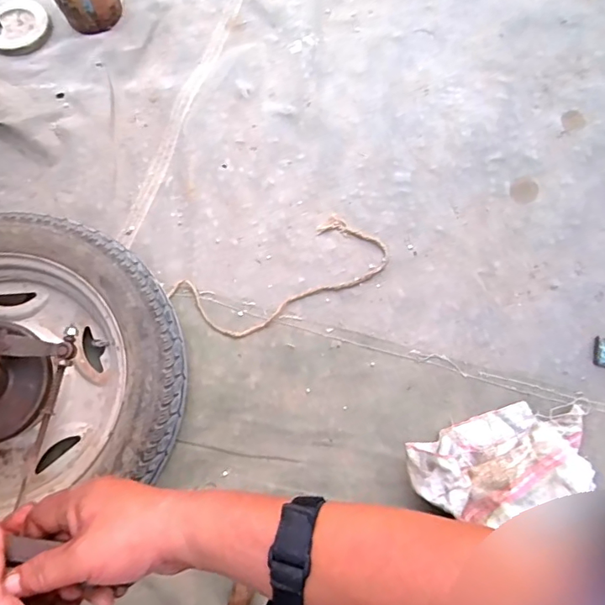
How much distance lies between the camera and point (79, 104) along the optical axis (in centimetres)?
81.9

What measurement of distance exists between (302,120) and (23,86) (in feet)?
1.676

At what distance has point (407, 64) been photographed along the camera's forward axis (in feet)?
2.817

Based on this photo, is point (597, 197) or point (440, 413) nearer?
point (440, 413)

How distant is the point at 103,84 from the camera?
83.3 centimetres

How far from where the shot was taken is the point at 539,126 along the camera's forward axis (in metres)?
0.788

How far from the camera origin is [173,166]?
780 mm

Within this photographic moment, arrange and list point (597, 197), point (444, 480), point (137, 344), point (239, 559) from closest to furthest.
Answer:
1. point (239, 559)
2. point (444, 480)
3. point (137, 344)
4. point (597, 197)

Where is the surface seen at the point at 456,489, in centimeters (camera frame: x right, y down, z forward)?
(16.5, 20.1, 52.8)

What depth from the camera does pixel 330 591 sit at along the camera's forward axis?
11.40 inches

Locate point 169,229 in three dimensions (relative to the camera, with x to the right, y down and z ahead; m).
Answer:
(-0.207, -0.113, 0.746)

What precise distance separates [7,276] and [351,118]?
56.0 centimetres

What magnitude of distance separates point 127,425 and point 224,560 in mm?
301

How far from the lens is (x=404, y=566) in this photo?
0.274 meters

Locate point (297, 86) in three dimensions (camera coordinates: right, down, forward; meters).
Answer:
(-0.010, -0.372, 0.828)

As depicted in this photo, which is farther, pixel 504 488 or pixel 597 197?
pixel 597 197

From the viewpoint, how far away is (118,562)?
320mm

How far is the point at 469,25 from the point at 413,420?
70.3 cm

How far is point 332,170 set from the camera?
76.2 cm

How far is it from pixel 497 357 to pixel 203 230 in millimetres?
457

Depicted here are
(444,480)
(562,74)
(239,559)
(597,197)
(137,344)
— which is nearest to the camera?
(239,559)

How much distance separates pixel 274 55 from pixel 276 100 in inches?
3.66

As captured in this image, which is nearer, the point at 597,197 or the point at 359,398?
the point at 359,398
